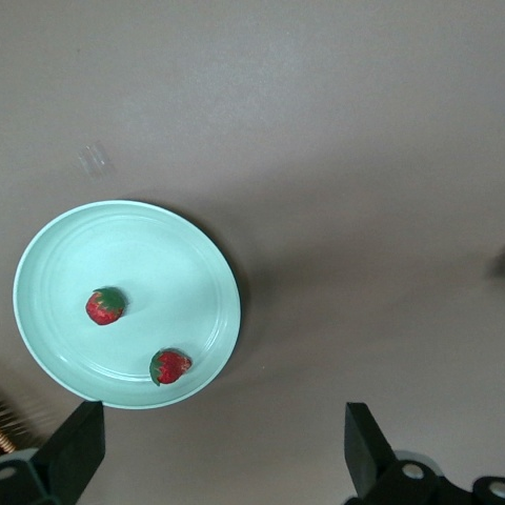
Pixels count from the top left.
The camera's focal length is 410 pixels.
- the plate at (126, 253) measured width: 7.8 inches.
